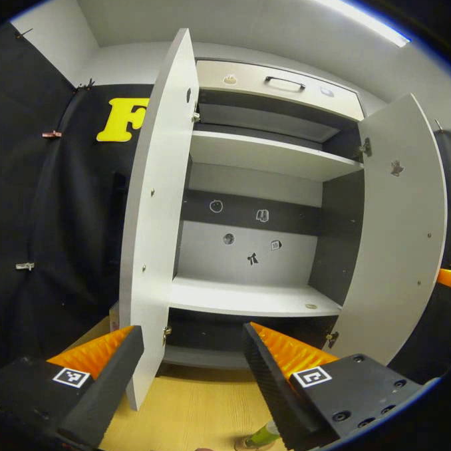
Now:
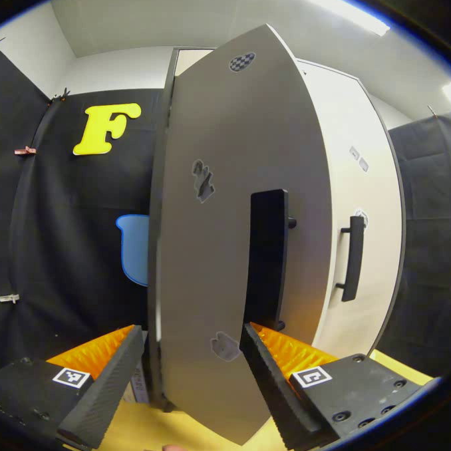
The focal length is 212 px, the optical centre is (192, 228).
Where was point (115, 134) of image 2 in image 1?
[135, 125]
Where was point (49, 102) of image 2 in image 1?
[75, 91]
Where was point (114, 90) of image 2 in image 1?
[136, 84]
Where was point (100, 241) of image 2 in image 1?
[115, 220]
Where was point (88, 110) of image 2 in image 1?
[112, 101]
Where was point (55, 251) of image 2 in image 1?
[73, 227]
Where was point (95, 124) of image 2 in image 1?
[117, 115]
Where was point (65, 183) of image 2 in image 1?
[87, 165]
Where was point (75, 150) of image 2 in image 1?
[98, 137]
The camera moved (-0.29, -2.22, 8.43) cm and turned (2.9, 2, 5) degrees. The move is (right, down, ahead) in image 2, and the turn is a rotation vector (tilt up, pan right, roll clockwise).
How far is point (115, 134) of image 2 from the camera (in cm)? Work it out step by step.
Same point in image 1: (135, 125)
Lens distortion: too large to triangulate
Depth by eye ≈ 79.1 cm
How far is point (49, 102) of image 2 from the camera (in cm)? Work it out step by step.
Same point in image 1: (75, 91)
Lens distortion: too large to triangulate
Depth by eye ≈ 72.1 cm
